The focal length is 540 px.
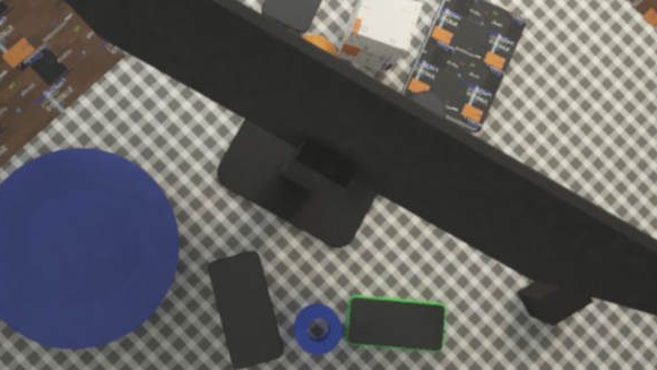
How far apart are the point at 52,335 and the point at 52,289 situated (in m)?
0.061

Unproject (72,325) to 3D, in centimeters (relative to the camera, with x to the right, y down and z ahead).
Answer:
(-34.5, 18.9, 72.4)

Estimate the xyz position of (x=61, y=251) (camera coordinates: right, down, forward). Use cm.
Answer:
(-36.8, 9.2, 73.3)

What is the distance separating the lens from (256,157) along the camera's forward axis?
2.519ft

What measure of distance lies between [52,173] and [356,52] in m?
0.452

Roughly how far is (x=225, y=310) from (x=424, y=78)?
0.433m

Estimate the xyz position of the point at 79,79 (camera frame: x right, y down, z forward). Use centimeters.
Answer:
(-72.1, -30.5, 152.0)

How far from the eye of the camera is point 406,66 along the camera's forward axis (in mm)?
813

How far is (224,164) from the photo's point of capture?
76.1 cm

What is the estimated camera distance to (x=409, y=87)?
2.575ft

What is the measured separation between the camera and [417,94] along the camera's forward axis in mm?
676

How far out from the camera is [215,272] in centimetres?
75.8

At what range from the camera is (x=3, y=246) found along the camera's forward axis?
0.715m

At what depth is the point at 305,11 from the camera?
2.577 feet

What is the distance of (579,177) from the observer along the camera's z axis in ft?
2.774
